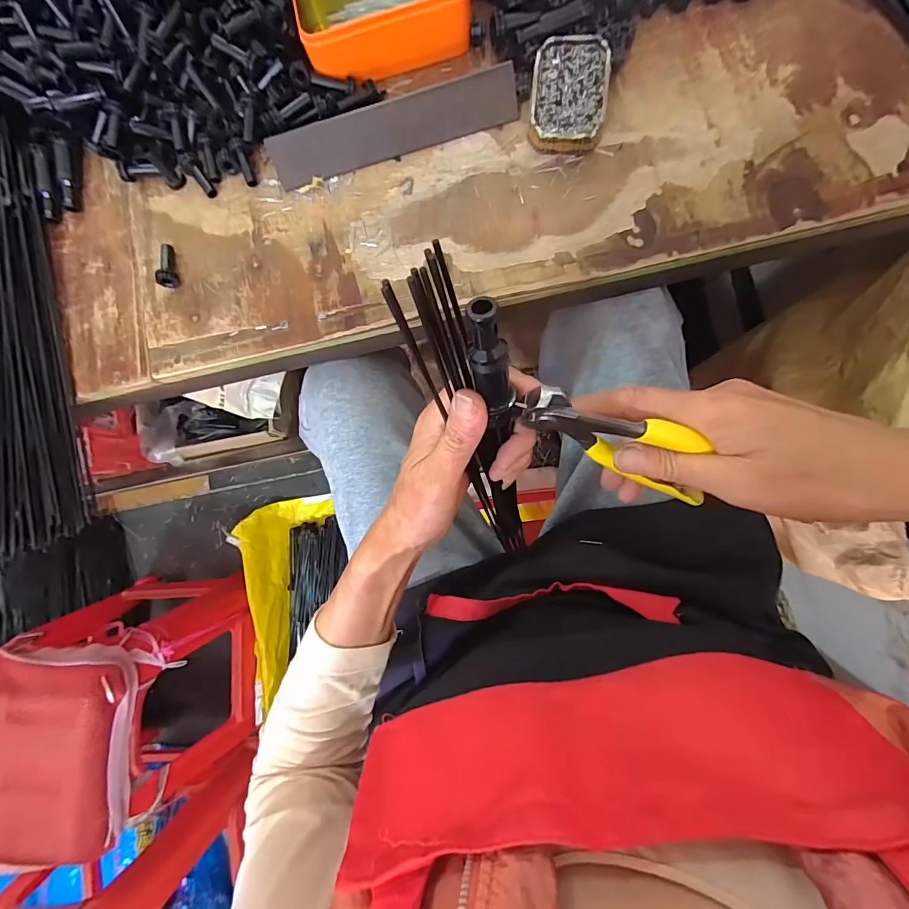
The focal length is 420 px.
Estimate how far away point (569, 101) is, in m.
0.343
